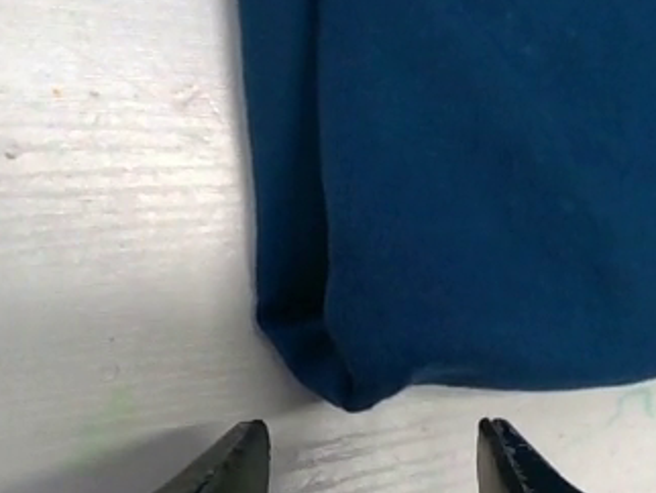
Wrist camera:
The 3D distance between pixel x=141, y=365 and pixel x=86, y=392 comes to 0.011 m.
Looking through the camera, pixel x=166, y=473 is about 0.158 m away.
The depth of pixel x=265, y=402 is 0.167 m.
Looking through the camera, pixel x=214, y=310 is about 0.163 m away.
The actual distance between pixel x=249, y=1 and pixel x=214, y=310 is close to 0.062 m.
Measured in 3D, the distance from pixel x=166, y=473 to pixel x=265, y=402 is 0.024 m.
